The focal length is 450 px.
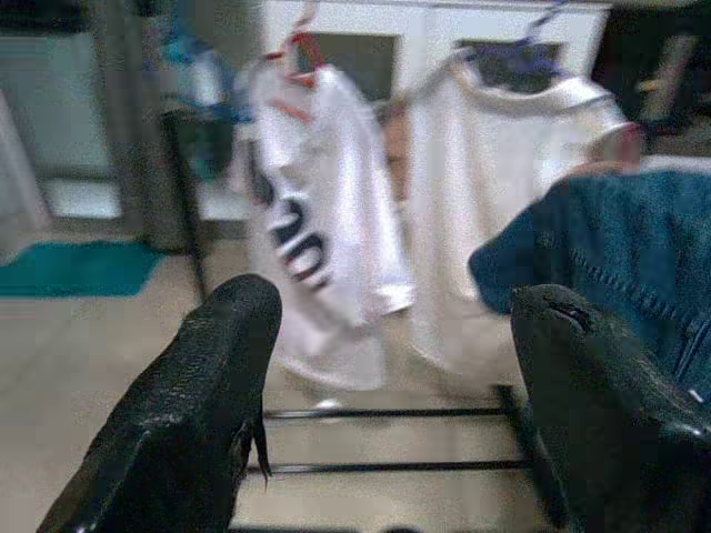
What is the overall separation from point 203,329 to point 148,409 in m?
0.017

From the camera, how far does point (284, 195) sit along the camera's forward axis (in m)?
0.665

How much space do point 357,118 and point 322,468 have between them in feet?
2.230

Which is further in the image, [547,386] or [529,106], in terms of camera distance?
[529,106]

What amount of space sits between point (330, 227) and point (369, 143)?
0.133m

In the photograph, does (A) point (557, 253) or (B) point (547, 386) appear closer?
(B) point (547, 386)

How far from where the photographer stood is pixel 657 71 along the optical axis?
3.234ft

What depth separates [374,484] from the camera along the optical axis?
872mm

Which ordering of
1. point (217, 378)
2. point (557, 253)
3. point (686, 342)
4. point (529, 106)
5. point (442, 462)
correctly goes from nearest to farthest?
point (217, 378) < point (686, 342) < point (557, 253) < point (529, 106) < point (442, 462)

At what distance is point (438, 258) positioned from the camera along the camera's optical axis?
2.484 feet

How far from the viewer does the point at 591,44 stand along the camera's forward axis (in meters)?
0.926

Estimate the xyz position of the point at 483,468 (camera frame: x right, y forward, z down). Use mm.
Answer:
(246, 895, 401)

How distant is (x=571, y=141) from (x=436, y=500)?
679mm

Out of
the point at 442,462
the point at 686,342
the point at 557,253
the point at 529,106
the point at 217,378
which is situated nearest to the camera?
the point at 217,378

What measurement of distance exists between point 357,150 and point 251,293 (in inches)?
19.69

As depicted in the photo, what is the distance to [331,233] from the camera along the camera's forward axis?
2.060 feet

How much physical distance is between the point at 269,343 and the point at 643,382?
0.218 ft

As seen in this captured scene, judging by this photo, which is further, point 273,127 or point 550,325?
point 273,127

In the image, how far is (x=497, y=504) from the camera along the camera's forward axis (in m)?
0.848

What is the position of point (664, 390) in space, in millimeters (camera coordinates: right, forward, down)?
(43, 63, 17)

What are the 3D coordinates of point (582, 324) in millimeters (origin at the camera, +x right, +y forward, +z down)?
(38, 76, 10)

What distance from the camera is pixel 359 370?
2.487 feet

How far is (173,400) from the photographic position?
0.202 ft
